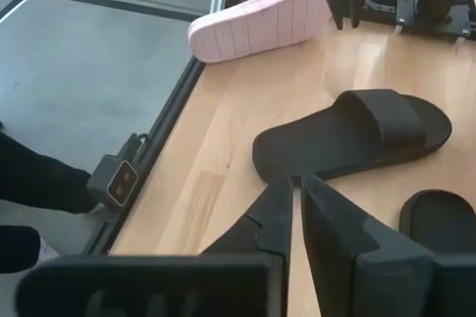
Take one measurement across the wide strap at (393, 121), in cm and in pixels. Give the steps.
Actual size ≈ 10.6 cm
Edges: (356, 91), (422, 146)
Size in pixels = sqrt((422 - 356)^2 + (146 - 91)^2) = 86 px
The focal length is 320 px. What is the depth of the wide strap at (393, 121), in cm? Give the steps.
Depth = focal length * actual size / size in pixels = 320 * 10.6 / 86 = 39.4 cm
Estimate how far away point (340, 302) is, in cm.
6.9
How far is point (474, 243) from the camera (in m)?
0.339
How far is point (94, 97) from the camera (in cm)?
156.9
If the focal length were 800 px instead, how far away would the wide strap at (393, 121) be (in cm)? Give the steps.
Depth = focal length * actual size / size in pixels = 800 * 10.6 / 86 = 98.6 cm
